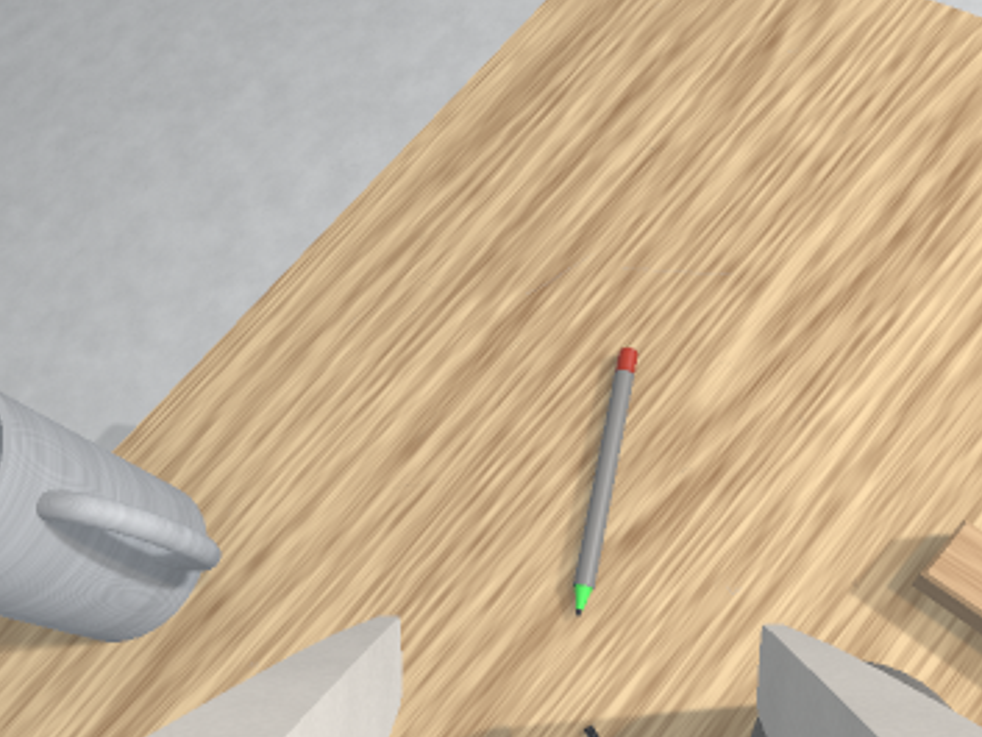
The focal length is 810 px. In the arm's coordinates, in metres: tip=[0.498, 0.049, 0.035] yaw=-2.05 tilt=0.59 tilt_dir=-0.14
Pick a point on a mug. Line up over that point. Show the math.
Mug: pixel (18, 529)
Going straight down, the gripper lands at: (655, 724)
Error right in the picture ≈ -0.189 m
Error up in the picture ≈ 0.049 m
Picture right, in the arm's axes = (cos(yaw), sin(yaw)) = (cos(-2.05), sin(-2.05)) = (-0.461, -0.887)
Picture up, in the arm's axes = (-sin(yaw), cos(yaw)) = (0.887, -0.461)
Move = error right * picture right + error up * picture up = -0.189 * (-0.461, -0.887) + 0.049 * (0.887, -0.461) = (0.131, 0.145) m
New position = tip + move = (0.498, 0.049) + (0.131, 0.145) = (0.629, 0.194) m
Distance to move = sqrt(0.131^2 + 0.145^2) = 0.195 m
Lined up before moving (within 0.02 m)? 0.195 >= 0.02, so no
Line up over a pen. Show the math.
Pen: pixel (605, 476)
Going straight down, the gripper lands at: (655, 724)
Error right in the picture ≈ -0.017 m
Error up in the picture ≈ 0.088 m
Picture right, in the arm's axes = (cos(yaw), sin(yaw)) = (cos(-2.05), sin(-2.05)) = (-0.461, -0.887)
Picture up, in the arm's axes = (-sin(yaw), cos(yaw)) = (0.887, -0.461)
Move = error right * picture right + error up * picture up = -0.017 * (-0.461, -0.887) + 0.088 * (0.887, -0.461) = (0.086, -0.025) m
New position = tip + move = (0.498, 0.049) + (0.086, -0.025) = (0.584, 0.024) m
Distance to move = sqrt(0.086^2 + (-0.025)^2) = 0.090 m
Lined up before moving (within 0.02 m)? 0.090 >= 0.02, so no
